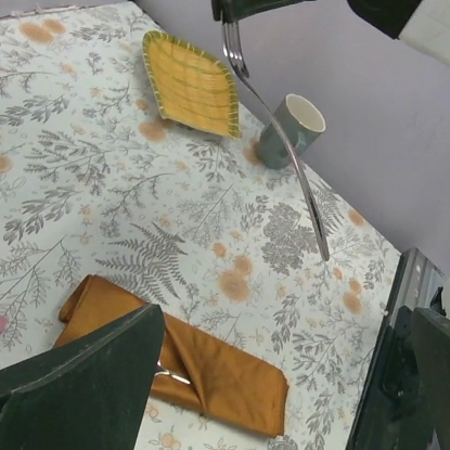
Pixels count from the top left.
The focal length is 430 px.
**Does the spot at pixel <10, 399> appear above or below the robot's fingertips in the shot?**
below

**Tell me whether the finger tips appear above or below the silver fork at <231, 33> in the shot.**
below

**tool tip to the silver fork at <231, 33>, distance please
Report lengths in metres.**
roughly 0.18 meters

